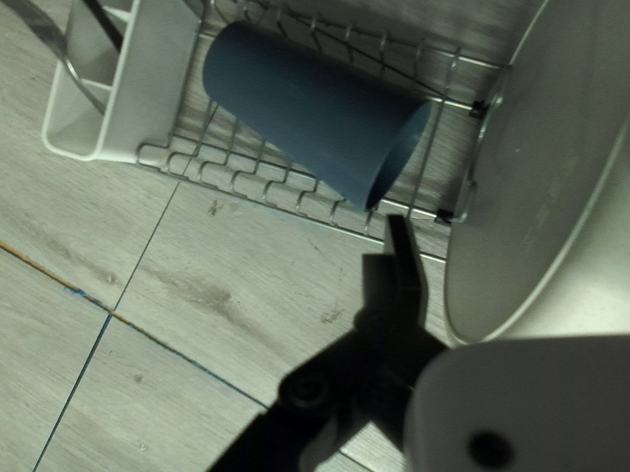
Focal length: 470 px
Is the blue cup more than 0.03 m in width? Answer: yes
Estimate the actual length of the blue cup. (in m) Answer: 0.162
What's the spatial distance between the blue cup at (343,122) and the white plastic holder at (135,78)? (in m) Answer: 0.153
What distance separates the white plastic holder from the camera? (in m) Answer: 0.327
